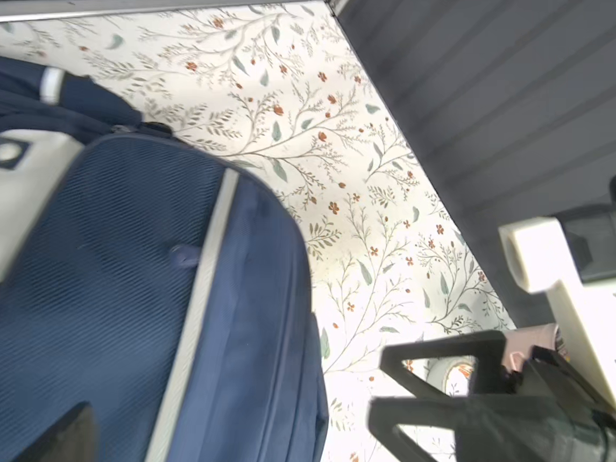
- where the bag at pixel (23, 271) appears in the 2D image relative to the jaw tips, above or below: above
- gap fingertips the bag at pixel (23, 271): 17.6 centimeters
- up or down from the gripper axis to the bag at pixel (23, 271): down
